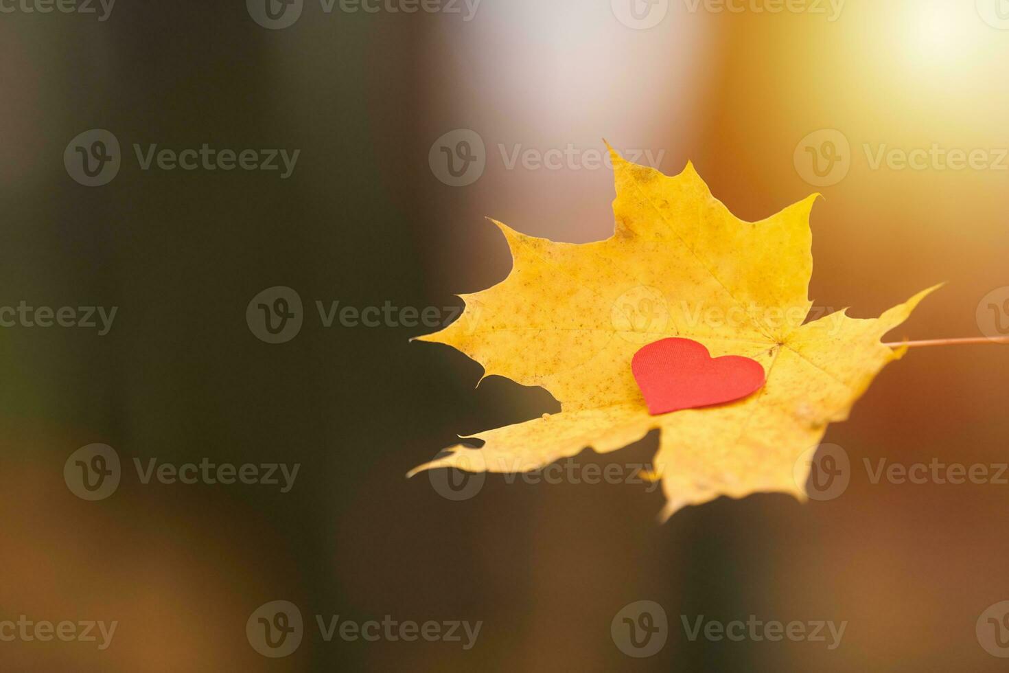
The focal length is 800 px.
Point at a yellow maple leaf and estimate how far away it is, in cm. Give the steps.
Pixel: (671, 299)
Edge pixels: (421, 339), (901, 351)
Apparent size = sqrt((901 - 421)^2 + (351 - 339)^2) = 480 px
Physical size ≈ 12.4 cm
Distance from the camera = focal length * physical size / apparent size = 800 * 12.4 / 480 = 20.7 cm
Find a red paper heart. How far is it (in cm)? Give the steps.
Pixel: (691, 375)
Edge pixels: (631, 370), (764, 380)
Apparent size = sqrt((764 - 631)^2 + (380 - 370)^2) = 133 px
Physical size ≈ 3.2 cm
Distance from the camera = focal length * physical size / apparent size = 800 * 3.2 / 133 = 19.2 cm
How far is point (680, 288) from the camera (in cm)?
20.9
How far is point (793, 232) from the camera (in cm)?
20.3
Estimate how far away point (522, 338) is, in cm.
20.8
